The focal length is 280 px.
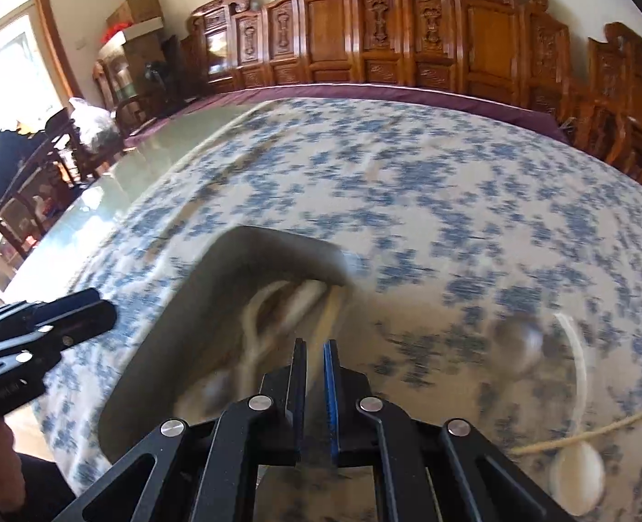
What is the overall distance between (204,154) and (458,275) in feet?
1.551

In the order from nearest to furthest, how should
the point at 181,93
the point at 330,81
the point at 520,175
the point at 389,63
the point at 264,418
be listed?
the point at 264,418
the point at 520,175
the point at 389,63
the point at 330,81
the point at 181,93

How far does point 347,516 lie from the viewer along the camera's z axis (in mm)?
121

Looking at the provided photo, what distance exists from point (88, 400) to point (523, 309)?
1.388 ft

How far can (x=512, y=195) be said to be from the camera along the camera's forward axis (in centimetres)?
28.9

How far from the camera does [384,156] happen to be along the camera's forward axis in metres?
0.368

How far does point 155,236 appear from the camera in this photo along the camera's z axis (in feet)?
1.080

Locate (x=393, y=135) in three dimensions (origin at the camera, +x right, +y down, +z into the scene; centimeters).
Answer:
(11.8, -20.4, 41.4)

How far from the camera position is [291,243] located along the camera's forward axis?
8.50 inches

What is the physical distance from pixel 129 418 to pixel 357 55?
136.6cm

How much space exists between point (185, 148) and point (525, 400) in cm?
68.5

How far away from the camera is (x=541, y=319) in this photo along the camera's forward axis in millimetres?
184

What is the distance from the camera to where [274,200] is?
13.21 inches

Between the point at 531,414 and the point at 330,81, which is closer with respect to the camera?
the point at 531,414

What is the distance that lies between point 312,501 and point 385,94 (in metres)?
1.121

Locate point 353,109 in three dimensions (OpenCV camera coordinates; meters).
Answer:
(0.067, -0.311, 0.518)

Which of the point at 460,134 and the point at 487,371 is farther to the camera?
the point at 460,134

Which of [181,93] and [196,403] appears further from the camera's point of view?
[181,93]

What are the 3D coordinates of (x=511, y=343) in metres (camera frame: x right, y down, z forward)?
(0.151, 0.062, 0.178)

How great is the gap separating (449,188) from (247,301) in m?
0.260

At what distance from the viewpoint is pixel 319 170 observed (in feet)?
1.199

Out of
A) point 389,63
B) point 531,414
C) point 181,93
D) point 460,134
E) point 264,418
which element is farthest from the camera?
point 181,93

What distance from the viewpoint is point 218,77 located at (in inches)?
53.25
